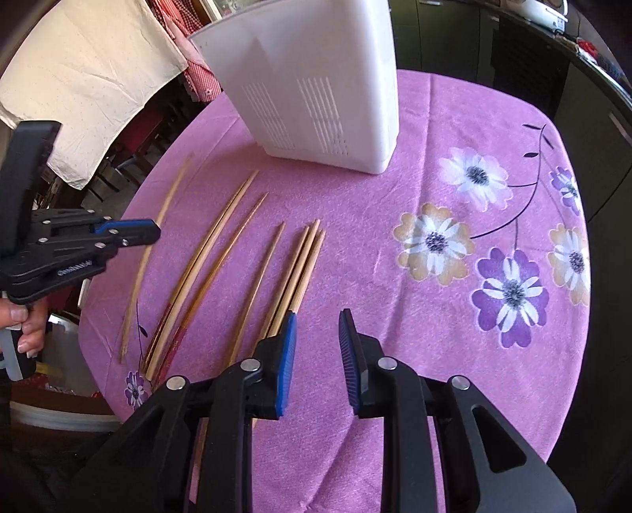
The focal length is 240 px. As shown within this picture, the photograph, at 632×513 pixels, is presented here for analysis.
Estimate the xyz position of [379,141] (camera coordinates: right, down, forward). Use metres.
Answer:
(0.048, -0.088, 0.160)

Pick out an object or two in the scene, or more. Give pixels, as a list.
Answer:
- cream cloth (79,79)

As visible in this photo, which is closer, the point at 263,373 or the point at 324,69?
the point at 263,373

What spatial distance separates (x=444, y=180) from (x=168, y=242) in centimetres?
28.6

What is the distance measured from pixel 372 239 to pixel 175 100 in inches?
92.73

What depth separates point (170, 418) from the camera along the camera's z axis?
48 millimetres

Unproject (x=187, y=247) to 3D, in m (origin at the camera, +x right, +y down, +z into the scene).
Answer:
(-0.129, -0.013, 0.226)

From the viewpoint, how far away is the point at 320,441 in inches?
5.05

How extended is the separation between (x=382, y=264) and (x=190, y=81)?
1229 mm

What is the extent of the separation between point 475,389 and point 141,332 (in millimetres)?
279

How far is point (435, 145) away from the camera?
19.4 cm

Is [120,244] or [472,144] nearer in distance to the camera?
[120,244]

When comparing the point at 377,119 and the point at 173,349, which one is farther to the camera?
the point at 173,349

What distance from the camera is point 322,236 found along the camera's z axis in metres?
0.182

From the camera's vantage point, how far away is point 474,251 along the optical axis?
0.490 ft

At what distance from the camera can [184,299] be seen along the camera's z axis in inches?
7.89

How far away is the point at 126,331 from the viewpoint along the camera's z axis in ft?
0.687

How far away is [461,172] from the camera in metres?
0.177
